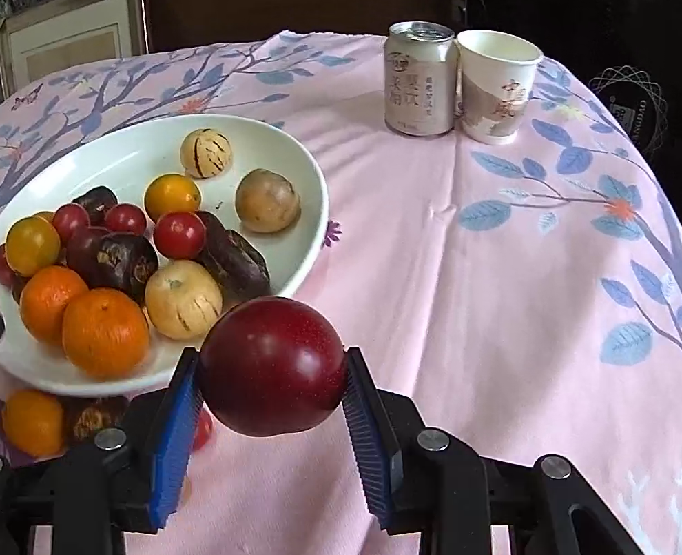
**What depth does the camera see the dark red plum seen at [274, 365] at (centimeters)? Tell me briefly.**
I'd estimate 9.8 cm.

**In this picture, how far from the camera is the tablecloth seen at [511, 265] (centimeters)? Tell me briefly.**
Roughly 25.0 cm.

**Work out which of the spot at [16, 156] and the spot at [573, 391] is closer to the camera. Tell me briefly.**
The spot at [573, 391] is nearer.

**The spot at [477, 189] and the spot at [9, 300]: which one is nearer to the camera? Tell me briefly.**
The spot at [9, 300] is the nearer one.

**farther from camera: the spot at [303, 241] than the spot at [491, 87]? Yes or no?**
No.

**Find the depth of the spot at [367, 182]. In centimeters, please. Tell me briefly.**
The camera is 31.2 cm from the spot at [367, 182].

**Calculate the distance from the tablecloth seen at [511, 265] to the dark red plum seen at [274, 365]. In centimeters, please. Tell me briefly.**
roughly 19.7 cm

